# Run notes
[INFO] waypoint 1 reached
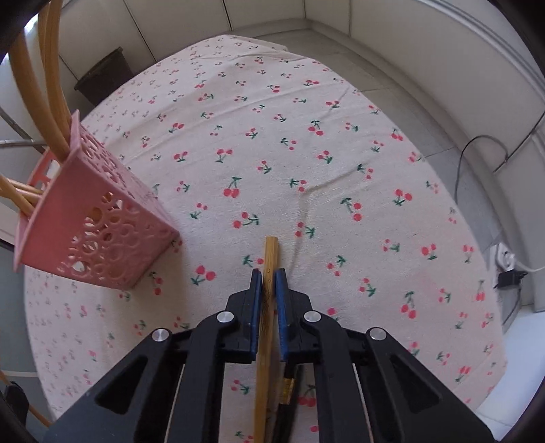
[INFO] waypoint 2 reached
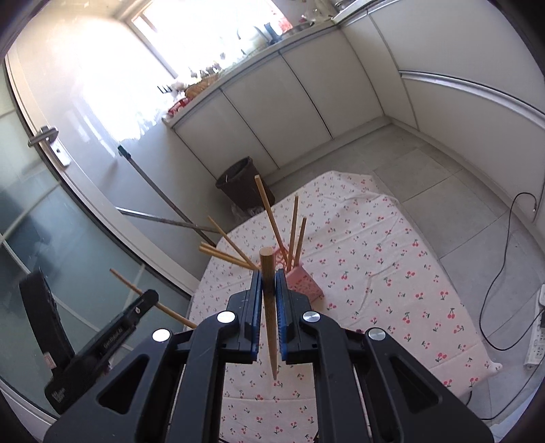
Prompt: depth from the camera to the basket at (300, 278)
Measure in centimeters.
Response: about 33.9 cm

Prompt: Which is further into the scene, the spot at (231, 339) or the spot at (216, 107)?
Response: the spot at (216, 107)

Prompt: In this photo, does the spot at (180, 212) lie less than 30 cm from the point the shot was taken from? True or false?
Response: false

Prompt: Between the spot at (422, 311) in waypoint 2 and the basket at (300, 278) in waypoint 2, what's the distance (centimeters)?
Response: about 21.4 cm

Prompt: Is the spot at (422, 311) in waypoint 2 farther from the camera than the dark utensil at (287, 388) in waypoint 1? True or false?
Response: true

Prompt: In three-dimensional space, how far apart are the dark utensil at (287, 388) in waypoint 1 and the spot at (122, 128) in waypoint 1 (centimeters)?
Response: about 32.0 cm

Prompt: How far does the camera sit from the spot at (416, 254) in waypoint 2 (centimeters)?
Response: about 30.4 cm

